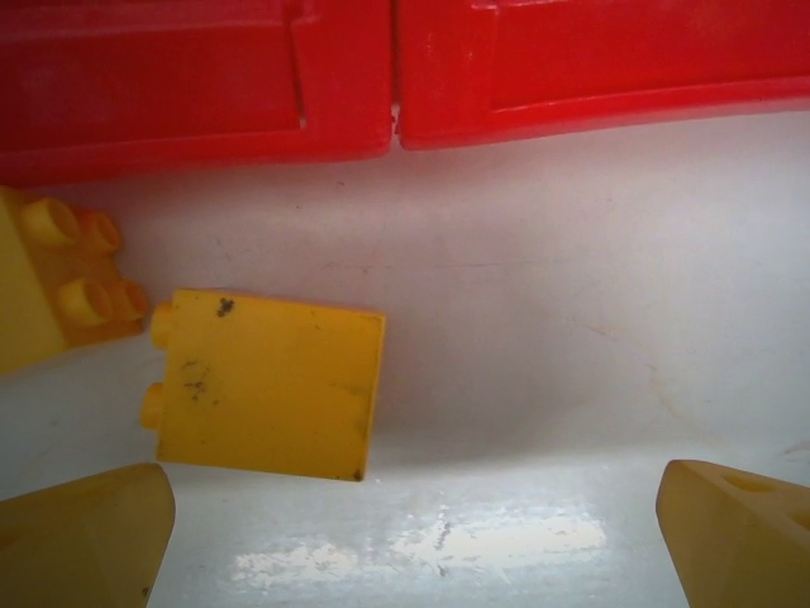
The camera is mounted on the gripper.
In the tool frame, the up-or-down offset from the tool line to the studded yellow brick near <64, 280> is 0.036m up.
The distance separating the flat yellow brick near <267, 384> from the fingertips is 0.034m.
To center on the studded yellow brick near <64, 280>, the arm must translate left.
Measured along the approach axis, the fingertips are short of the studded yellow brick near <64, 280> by 0.015m.
